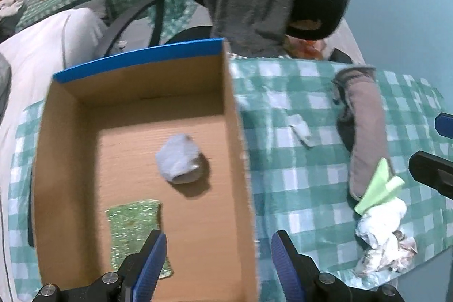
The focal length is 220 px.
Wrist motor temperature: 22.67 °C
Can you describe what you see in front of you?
An open cardboard box sits on a table covered with a teal and white checked cloth, with a balled-up grey item and a green patterned packet inside it. To the right of the box are a long grey-brown piece of fabric, a light green item and some crumpled white material. Dark gripper fingers show at the bottom and right edges of the view.
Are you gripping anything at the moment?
No, I can't see anything held in the gripper fingers.
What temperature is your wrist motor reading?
22.67 °C
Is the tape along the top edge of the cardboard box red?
No, it's blue.
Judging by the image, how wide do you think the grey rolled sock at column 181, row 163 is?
About 2.2 in
